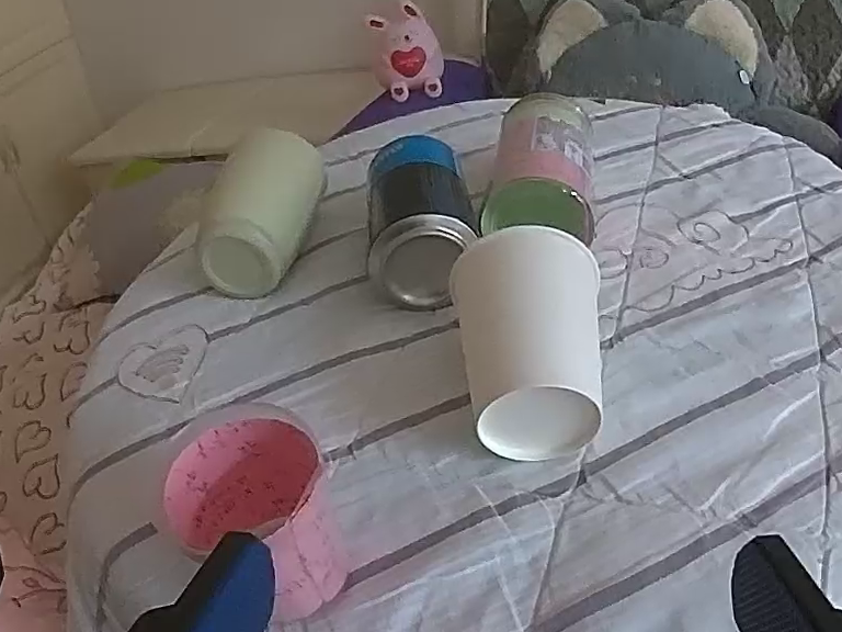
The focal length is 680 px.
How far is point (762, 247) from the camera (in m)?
0.394
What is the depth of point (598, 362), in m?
0.281
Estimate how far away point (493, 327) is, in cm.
28.3
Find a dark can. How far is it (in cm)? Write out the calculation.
Position in the image: (417, 200)
Endpoints: (368, 222), (477, 222)
Size in pixels = 477 - 368 = 109 px
Actual size: about 6.0 cm
Distance = focal length * actual size / size in pixels = 680 * 6.0 / 109 = 37.4 cm
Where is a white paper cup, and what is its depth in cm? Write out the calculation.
Position in the image: (526, 284)
Endpoints: (525, 225), (527, 460)
Size in pixels = sqrt((527 - 525)^2 + (460 - 225)^2) = 235 px
Actual size: about 10.4 cm
Distance = focal length * actual size / size in pixels = 680 * 10.4 / 235 = 30.1 cm
